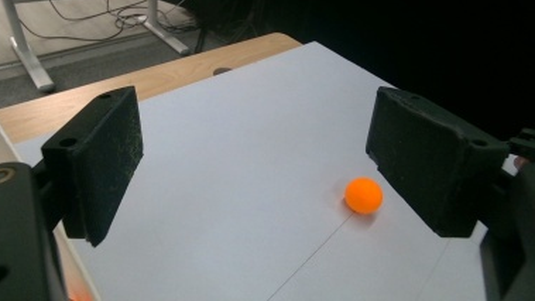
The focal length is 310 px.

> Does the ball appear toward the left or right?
Right
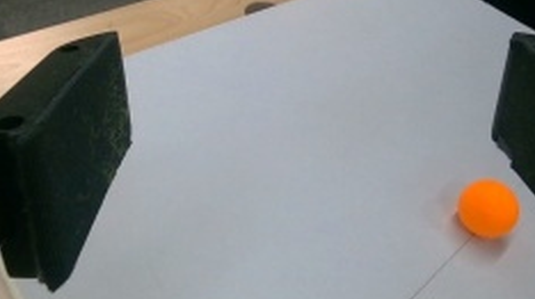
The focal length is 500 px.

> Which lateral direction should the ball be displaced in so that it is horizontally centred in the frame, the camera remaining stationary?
Left
